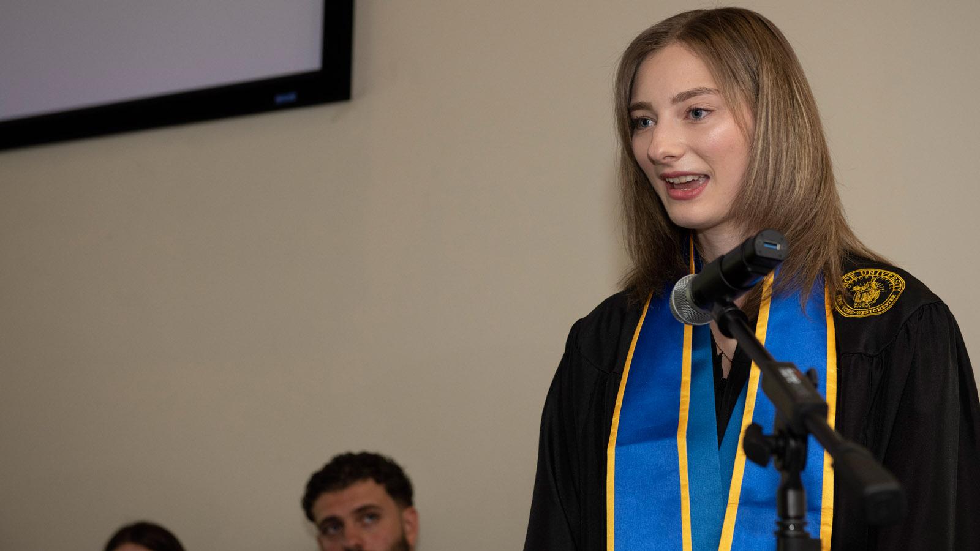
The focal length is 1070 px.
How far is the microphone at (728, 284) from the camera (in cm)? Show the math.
Edges: (672, 314), (787, 245)
Actual size across the view: about 15.7 cm
Size in pixels = sqrt((787 - 672)^2 + (314 - 245)^2) = 134 px
Distance = focal length * actual size / size in pixels = 1070 * 15.7 / 134 = 125.4 cm
